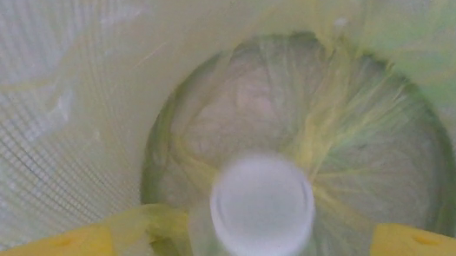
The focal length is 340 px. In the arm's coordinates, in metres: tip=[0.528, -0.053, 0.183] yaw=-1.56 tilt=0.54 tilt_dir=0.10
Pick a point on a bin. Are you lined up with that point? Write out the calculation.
Bin: pixel (70, 34)
Where the gripper would land: (249, 193)
Offset right in the image ≈ -0.056 m
Offset up in the image ≈ 0.064 m
Image right, in the arm's axes = (cos(yaw), sin(yaw)) = (cos(-1.56), sin(-1.56)) = (0.011, -1.000)
Image up, in the arm's axes = (-sin(yaw), cos(yaw)) = (1.000, 0.011)
Move = offset right × image right + offset up × image up = -0.056 × (0.011, -1.000) + 0.064 × (1.000, 0.011) = (0.063, 0.057) m
Goal = tip + move = (0.528, -0.053) + (0.063, 0.057) = (0.591, 0.004) m
Distance to move = √(0.063² + 0.057²) = 0.085 m
Lined up (within 0.02 m)? 0.085 ≥ 0.02, so no
